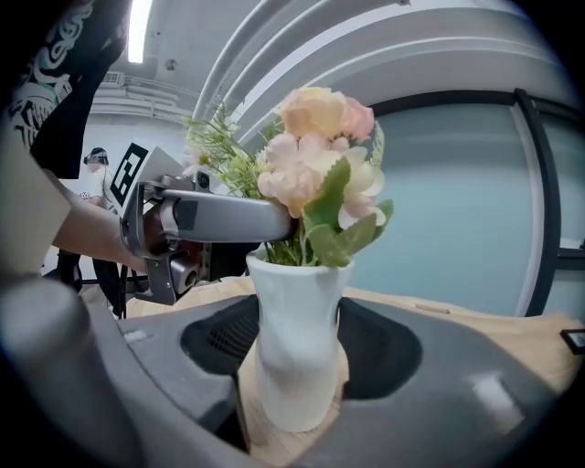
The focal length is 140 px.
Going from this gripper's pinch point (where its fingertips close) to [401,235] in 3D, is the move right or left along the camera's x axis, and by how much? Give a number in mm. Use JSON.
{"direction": "right", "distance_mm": 615}

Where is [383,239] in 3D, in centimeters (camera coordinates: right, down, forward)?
(53.4, 5.2, 74.7)

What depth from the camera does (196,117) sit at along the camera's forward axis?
94.4 cm

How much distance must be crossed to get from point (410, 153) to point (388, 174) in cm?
18.5

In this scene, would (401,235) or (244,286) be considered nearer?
(244,286)

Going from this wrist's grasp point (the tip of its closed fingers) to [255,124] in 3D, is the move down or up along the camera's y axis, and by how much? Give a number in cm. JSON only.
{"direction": "up", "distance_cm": 111.2}

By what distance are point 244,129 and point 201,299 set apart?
5.192ft

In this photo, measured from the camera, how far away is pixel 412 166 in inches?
23.68

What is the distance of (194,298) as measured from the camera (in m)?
0.385

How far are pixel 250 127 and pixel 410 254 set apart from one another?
1724 millimetres

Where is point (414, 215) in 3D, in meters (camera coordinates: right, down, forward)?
(0.658, -0.083, 0.618)

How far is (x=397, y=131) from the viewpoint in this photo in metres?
0.631

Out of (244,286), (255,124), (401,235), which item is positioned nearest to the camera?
(244,286)

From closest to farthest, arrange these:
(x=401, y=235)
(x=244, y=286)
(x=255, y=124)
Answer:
(x=244, y=286) < (x=401, y=235) < (x=255, y=124)

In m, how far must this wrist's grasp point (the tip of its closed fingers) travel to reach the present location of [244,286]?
0.503

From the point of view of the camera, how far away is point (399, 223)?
67.7 centimetres

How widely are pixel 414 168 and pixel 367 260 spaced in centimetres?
61.5

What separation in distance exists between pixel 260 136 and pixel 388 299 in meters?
1.466

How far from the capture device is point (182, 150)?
6.206 feet

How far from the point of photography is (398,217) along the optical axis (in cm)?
67.9

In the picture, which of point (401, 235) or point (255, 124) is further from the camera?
point (255, 124)

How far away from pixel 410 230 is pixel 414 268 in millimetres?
211

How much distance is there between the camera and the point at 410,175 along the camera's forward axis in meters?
0.615

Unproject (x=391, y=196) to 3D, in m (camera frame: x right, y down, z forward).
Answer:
(0.569, -0.195, 0.703)

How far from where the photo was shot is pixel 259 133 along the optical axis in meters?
1.073
